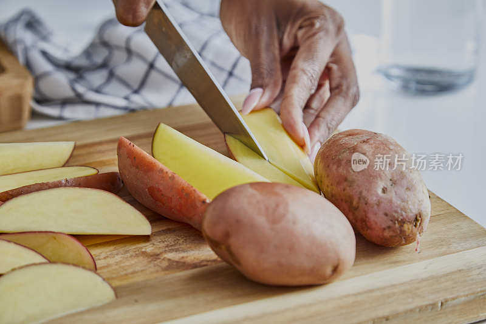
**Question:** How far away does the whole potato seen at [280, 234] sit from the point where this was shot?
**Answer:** 442 mm

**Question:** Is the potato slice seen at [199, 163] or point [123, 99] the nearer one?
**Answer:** the potato slice seen at [199, 163]

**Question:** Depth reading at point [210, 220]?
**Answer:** 451 mm

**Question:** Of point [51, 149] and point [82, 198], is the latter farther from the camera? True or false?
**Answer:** false

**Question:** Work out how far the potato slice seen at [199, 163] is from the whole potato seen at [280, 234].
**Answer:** 125 mm

